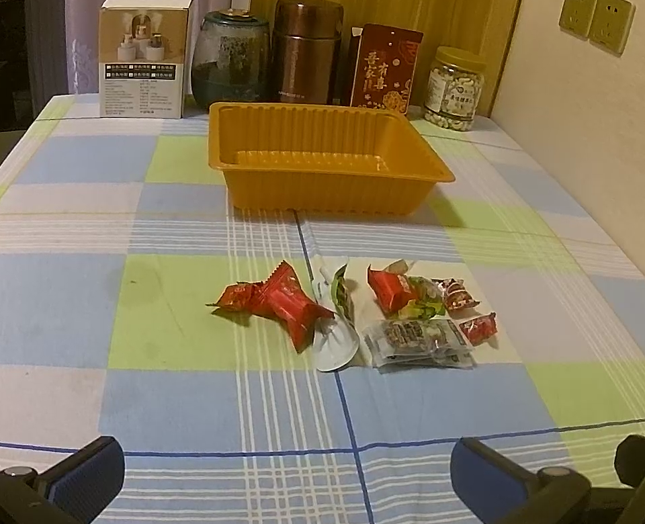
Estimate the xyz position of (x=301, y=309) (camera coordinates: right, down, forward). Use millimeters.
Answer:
(-17, 37, 393)

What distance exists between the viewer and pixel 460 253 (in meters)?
0.554

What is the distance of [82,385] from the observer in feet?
1.088

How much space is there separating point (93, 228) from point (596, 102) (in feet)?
2.414

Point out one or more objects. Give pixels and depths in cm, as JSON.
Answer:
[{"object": "empty orange tray", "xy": [327, 191], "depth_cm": 55.6}, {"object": "dark jar", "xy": [234, 55], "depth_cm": 73.4}, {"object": "brown flask", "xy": [304, 48], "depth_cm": 75.8}, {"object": "red tin", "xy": [385, 64], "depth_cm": 80.3}, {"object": "white spoon", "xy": [336, 349], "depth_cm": 40.3}, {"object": "white box", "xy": [146, 55], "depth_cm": 68.1}]

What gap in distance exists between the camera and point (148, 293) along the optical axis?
1.390ft

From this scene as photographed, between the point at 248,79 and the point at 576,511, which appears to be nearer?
the point at 576,511

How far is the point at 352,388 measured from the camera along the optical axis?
37.4cm

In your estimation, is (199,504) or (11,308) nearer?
(199,504)

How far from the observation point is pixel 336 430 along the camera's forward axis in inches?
13.42

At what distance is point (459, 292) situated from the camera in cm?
46.6

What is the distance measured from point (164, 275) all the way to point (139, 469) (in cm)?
20.2

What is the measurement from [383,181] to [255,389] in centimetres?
28.9

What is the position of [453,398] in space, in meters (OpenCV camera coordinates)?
(0.105, 0.106, 0.379)

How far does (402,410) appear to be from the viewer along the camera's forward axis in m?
0.364

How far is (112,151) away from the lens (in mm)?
637

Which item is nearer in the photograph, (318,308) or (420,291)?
(318,308)

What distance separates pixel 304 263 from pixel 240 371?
15.8cm
